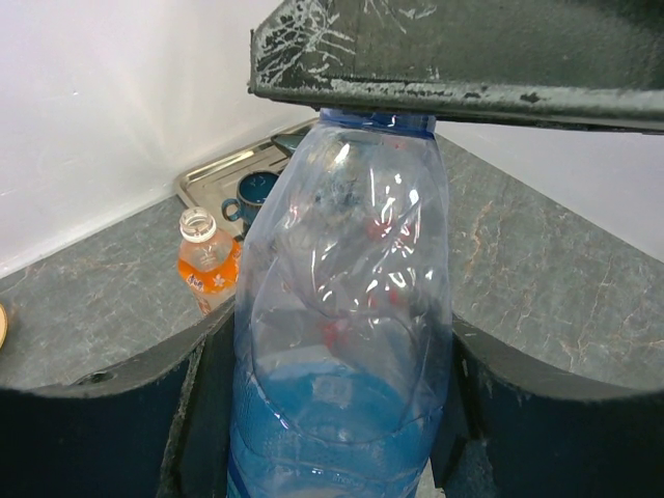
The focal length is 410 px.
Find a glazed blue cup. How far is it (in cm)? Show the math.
Position in the image: (254, 187)
Opposite edges: (232, 221), (263, 171)
Size in the image = sqrt((263 - 232)**2 + (221 - 171)**2) = 59 px
Real size ~ 9.3 cm
Depth = focal length * real size / size in the image = 410 * 9.3 / 59 = 64.6 cm
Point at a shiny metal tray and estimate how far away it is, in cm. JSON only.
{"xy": [209, 184], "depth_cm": 71.4}
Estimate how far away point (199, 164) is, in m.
0.733
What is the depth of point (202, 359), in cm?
9.2
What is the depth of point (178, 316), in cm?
54.2
